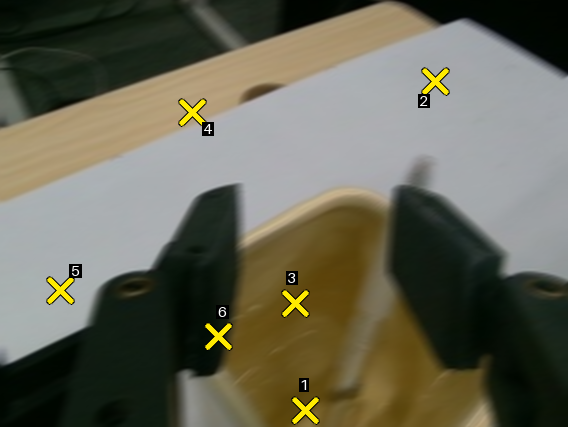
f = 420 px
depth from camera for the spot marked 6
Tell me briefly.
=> Approximately 8.3 centimetres.
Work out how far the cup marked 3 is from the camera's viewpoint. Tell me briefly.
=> Estimated at 18.5 centimetres.
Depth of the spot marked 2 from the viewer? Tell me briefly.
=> Roughly 37.6 centimetres.
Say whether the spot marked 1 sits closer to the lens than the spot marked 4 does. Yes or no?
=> Yes
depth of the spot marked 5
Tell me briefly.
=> It's roughly 23.5 centimetres from the lens.
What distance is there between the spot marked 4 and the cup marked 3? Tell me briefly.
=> Straight line: 23.7 centimetres.
